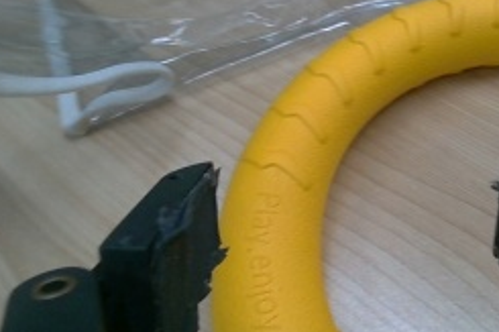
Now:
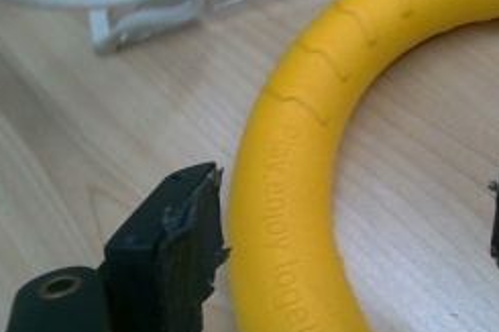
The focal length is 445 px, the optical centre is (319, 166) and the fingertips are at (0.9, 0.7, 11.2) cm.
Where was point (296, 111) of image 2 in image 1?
[276, 177]
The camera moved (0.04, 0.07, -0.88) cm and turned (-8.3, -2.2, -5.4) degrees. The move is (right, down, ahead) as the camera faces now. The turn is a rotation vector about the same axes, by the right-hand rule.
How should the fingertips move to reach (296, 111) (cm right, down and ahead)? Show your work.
In image 1: (276, 177)
Lens distortion: small
Corrected for the turn = (276, 177) rotated by (8.3, 2.2, 5.4) degrees = (295, 109)
Shift in y = 109 - 111 = -2 px, too small to triangulate
Depth ~ 17.9 cm
Right of the camera = (x - centre x) * depth / focal length = (296 - 319) * 17.9 / 445 = -0.9 cm
Down from the camera = (y - centre y) * depth / focal length = (111 - 166) * 17.9 / 445 = -2.2 cm
Offset = (right, down, depth) - fingertips = (-0.9, -2.2, 17.9) - (0.9, 0.7, 11.2) = (-1.8, -2.9, 6.7) cm
If I closed now, would that point be between the fingertips? no
